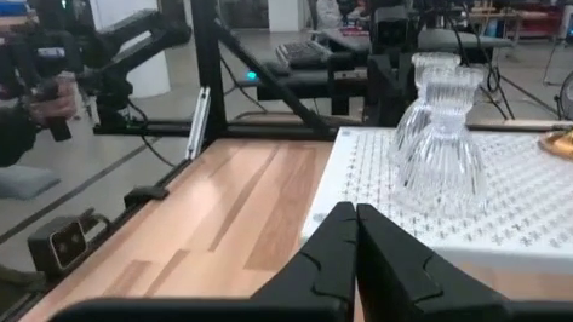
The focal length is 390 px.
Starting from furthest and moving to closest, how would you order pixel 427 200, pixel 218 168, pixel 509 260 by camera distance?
pixel 218 168
pixel 427 200
pixel 509 260

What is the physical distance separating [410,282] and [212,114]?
0.756 meters

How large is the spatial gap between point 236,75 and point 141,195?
0.356 m

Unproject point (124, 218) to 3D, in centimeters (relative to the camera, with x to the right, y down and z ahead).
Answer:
(-21.1, 7.5, 53.2)

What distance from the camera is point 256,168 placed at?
65.9 cm

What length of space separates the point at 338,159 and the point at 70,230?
29.6cm

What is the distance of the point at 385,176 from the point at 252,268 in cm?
19.0

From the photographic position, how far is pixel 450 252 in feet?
0.725

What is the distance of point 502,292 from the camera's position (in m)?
0.363

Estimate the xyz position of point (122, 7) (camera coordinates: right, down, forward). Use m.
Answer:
(-1.460, -1.377, 3.606)

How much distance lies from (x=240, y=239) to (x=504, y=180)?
0.299 m

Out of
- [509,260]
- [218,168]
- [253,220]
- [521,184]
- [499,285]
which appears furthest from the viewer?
[218,168]

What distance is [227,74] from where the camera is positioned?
2.594ft

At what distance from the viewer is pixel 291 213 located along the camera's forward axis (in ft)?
1.711

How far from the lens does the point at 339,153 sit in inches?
14.11

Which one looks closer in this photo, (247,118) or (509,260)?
(509,260)

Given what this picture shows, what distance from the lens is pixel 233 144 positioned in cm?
76.9

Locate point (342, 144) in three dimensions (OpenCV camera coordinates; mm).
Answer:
(54, -16, 377)

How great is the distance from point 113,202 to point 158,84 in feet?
6.557

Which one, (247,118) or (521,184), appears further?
(247,118)

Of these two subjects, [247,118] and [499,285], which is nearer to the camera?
[499,285]

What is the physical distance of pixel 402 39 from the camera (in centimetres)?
54.1

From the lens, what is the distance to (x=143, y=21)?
81.1cm
